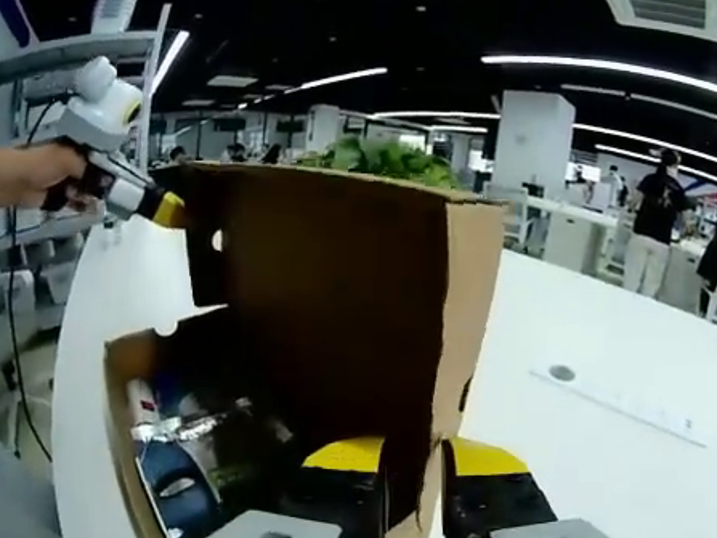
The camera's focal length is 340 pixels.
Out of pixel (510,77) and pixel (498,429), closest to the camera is pixel (498,429).
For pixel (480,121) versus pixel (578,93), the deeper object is pixel (480,121).
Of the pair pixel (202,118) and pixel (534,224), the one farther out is pixel (202,118).
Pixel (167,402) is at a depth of 0.28 m.
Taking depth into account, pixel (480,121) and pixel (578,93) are 1.80 m apart.
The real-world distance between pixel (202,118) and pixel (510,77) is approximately 5.46 m.
